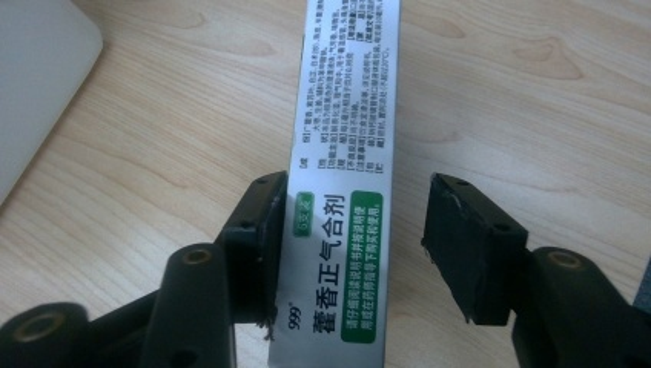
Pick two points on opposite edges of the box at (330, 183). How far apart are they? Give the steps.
Actual span ≈ 2.6 cm
Edges: (290, 181), (391, 187)
Apparent span = √((391 - 290)² + (187 - 181)²) = 101 px
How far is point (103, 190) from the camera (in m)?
0.190
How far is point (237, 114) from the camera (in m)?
0.193
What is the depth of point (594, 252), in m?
0.165
